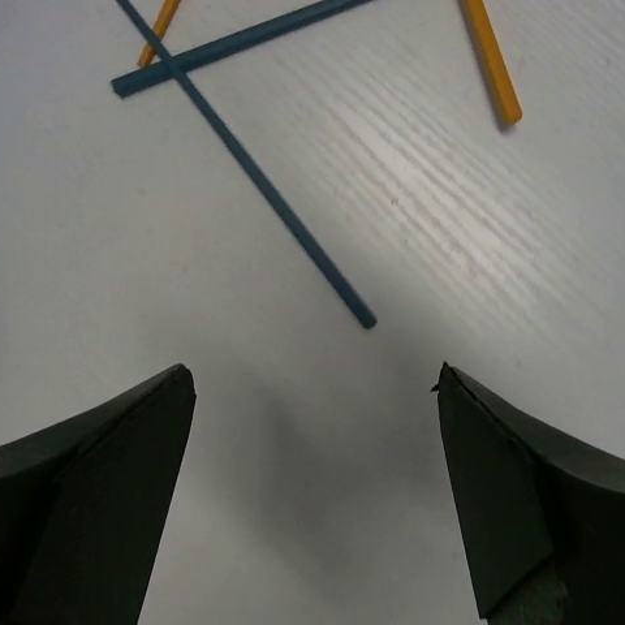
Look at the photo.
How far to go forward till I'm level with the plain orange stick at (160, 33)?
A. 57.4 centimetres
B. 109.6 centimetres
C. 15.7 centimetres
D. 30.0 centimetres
C

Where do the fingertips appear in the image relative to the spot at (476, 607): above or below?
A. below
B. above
B

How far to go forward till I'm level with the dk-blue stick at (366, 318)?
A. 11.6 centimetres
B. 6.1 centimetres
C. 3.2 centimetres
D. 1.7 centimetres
B

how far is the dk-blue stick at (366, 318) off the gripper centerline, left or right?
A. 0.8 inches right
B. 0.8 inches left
A

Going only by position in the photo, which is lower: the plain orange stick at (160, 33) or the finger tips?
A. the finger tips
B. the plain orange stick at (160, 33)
A

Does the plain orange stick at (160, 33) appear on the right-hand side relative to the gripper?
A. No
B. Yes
A

